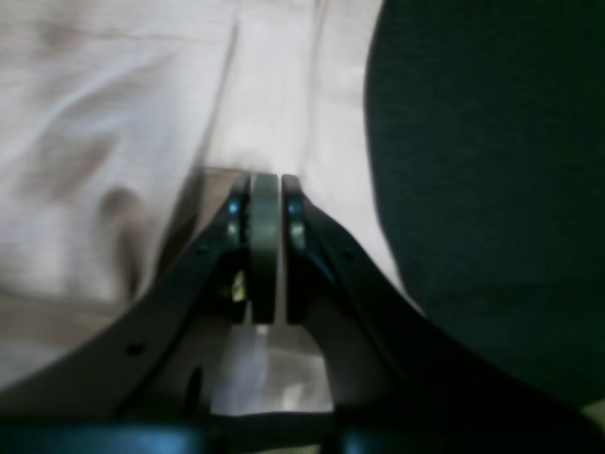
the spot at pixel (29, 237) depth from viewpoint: 11.7 cm.
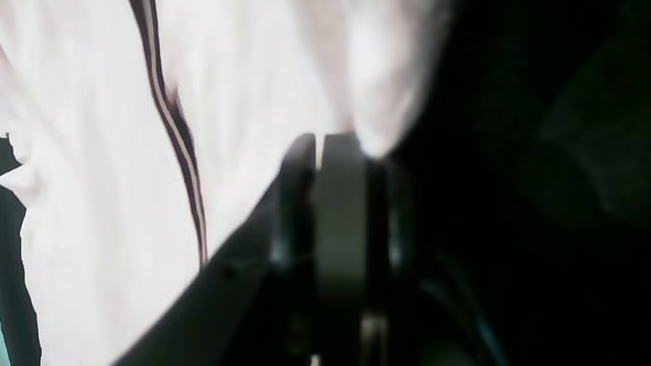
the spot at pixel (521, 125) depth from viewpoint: 9.5 cm.
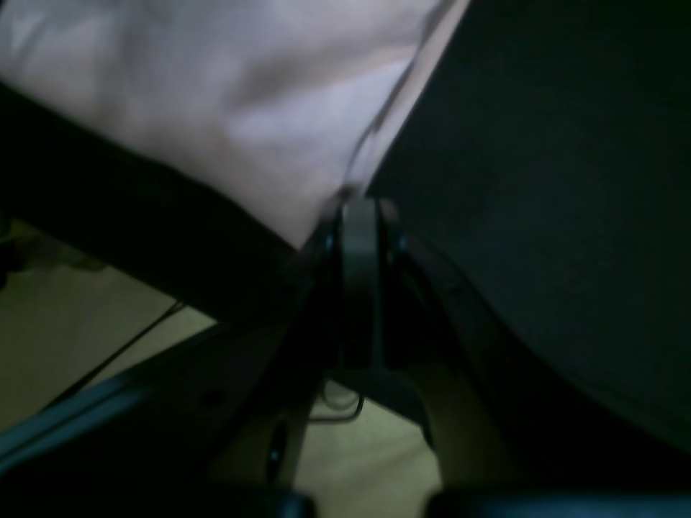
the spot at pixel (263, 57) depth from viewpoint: 16.5 cm.
